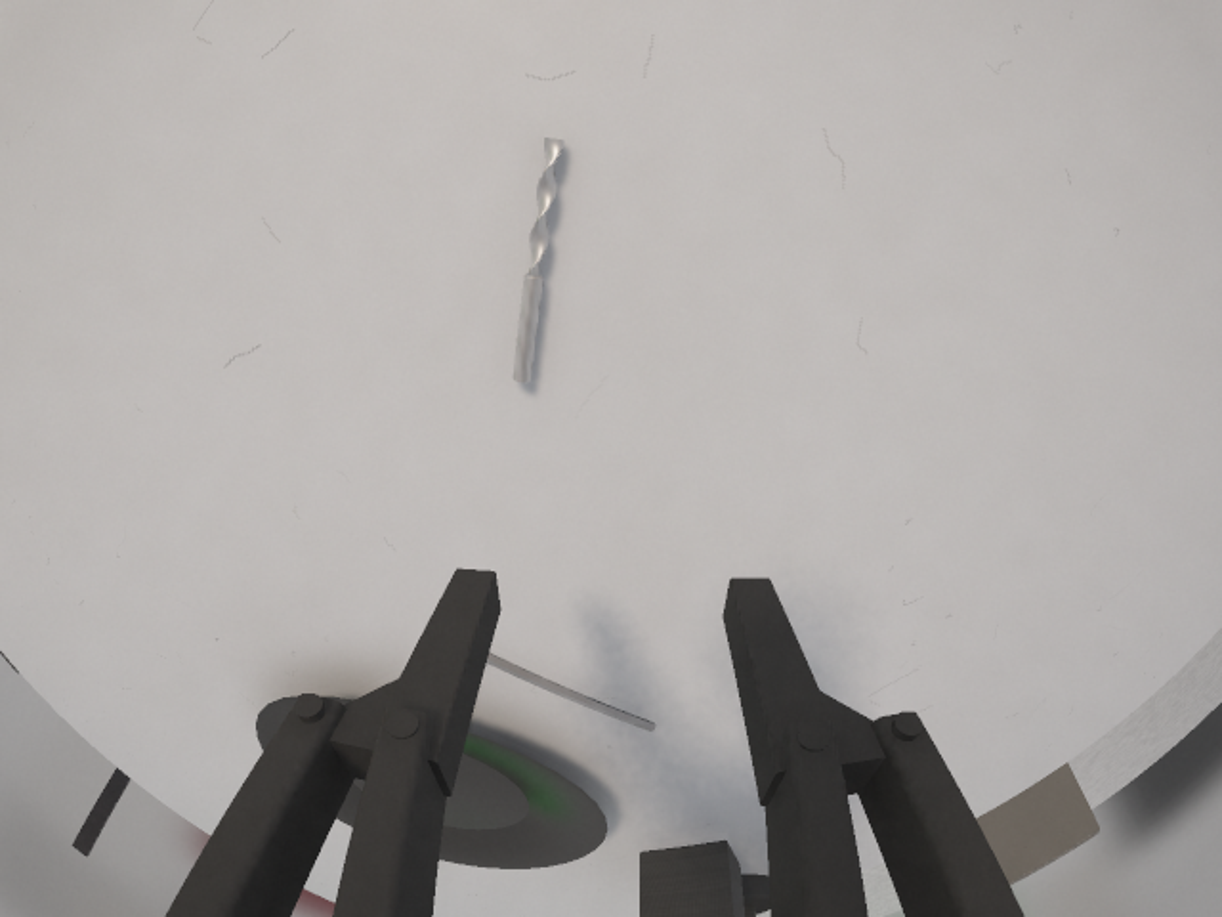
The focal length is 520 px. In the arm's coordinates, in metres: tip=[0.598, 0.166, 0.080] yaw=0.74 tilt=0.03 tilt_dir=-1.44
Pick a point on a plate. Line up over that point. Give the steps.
Plate: at (493, 805)
Where the gripper would land: (618, 474)
Error right in the image ≈ -0.062 m
Error up in the image ≈ -0.204 m
Image right, in the arm's axes = (cos(yaw), sin(yaw)) = (cos(0.74), sin(0.74)) = (0.738, 0.674)
Image up, in the arm's axes = (-sin(yaw), cos(yaw)) = (-0.674, 0.738)
Move = error right * image right + error up * image up = -0.062 * (0.738, 0.674) + (-0.204) * (-0.674, 0.738) = (0.092, -0.192) m
Target = tip + move = (0.598, 0.166) + (0.092, -0.192) = (0.690, -0.026) m
Length of the move = sqrt(0.092^2 + (-0.192)^2) = 0.213 m
Lined up to begin with (within 0.02 m)? 0.213 >= 0.02, so no
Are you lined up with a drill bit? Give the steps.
Drill bit: at (535, 274)
Where the gripper would land: (618, 474)
Error right in the image ≈ -0.021 m
Error up in the image ≈ 0.054 m
Image right, in the arm's axes = (cos(yaw), sin(yaw)) = (cos(0.74), sin(0.74)) = (0.738, 0.674)
Image up, in the arm's axes = (-sin(yaw), cos(yaw)) = (-0.674, 0.738)
Move = error right * image right + error up * image up = -0.021 * (0.738, 0.674) + 0.054 * (-0.674, 0.738) = (-0.052, 0.026) m
Target = tip + move = (0.598, 0.166) + (-0.052, 0.026) = (0.546, 0.192) m
Length of the move = sqrt((-0.052)^2 + 0.026^2) = 0.058 m
Lined up (within 0.02 m)? 0.058 >= 0.02, so no
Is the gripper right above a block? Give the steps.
Block: at (692, 881)
Where the gripper would land: (618, 474)
Error right in the image ≈ 0.051 m
Error up in the image ≈ -0.262 m
Image right, in the arm's axes = (cos(yaw), sin(yaw)) = (cos(0.74), sin(0.74)) = (0.738, 0.674)
Image up, in the arm's axes = (-sin(yaw), cos(yaw)) = (-0.674, 0.738)
Move = error right * image right + error up * image up = 0.051 * (0.738, 0.674) + (-0.262) * (-0.674, 0.738) = (0.214, -0.159) m
Target = tip + move = (0.598, 0.166) + (0.214, -0.159) = (0.812, 0.007) m
Length of the move = sqrt(0.214^2 + (-0.159)^2) = 0.267 m
Lined up (within 0.02 m)? 0.267 >= 0.02, so no
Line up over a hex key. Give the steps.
Hex key: at (568, 692)
Where the gripper would land: (618, 474)
Error right in the image ≈ -0.017 m
Error up in the image ≈ -0.093 m
Image right, in the arm's axes = (cos(yaw), sin(yaw)) = (cos(0.74), sin(0.74)) = (0.738, 0.674)
Image up, in the arm's axes = (-sin(yaw), cos(yaw)) = (-0.674, 0.738)
Move = error right * image right + error up * image up = -0.017 * (0.738, 0.674) + (-0.093) * (-0.674, 0.738) = (0.050, -0.080) m
Target = tip + move = (0.598, 0.166) + (0.050, -0.080) = (0.648, 0.086) m
Length of the move = sqrt(0.050^2 + (-0.080)^2) = 0.094 m
Lined up to begin with (within 0.02 m)? 0.094 >= 0.02, so no
